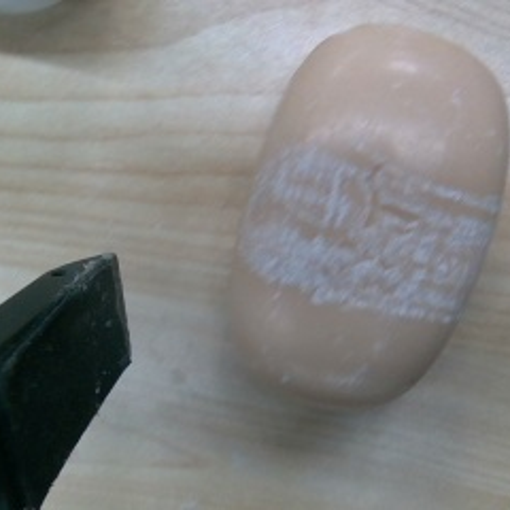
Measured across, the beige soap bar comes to 2.1 inches.
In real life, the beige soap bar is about 3.5 inches long.
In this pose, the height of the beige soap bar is 1.1 inches.
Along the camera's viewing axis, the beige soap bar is 3.9 inches out.
